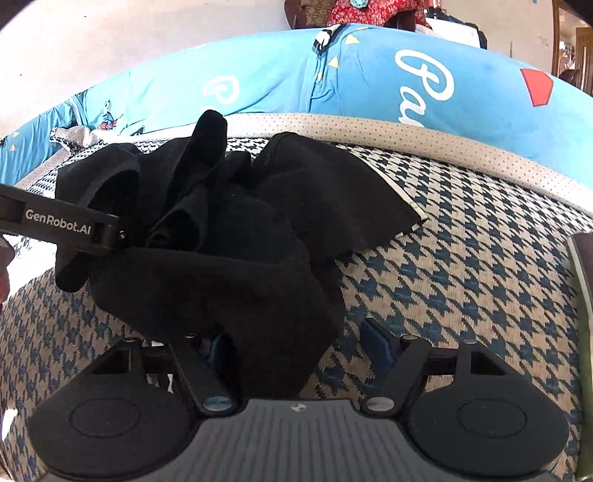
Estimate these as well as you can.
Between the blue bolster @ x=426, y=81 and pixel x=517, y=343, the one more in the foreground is pixel x=517, y=343.
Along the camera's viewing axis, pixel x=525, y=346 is 146 millimetres out.
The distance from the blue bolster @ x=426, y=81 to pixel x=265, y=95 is 242 millimetres.
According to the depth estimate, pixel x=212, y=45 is 374 millimetres from the camera.
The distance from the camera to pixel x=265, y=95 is 378 millimetres.
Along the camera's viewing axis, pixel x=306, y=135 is 368 millimetres out.
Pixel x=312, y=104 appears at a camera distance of 365 millimetres.
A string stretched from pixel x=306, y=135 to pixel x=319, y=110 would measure 45 millimetres.
